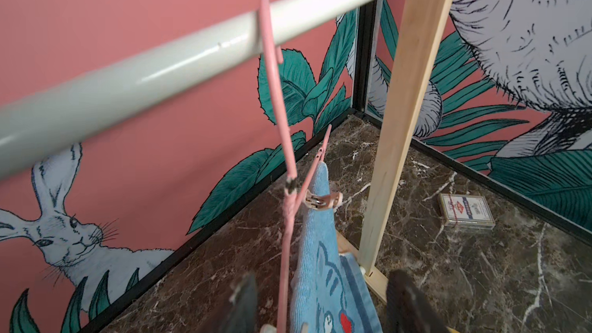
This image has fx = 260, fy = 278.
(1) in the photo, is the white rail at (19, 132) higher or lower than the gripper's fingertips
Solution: In the photo, the white rail at (19, 132) appears higher than the gripper's fingertips.
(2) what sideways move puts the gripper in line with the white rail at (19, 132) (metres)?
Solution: Just about 0.063 metres left.
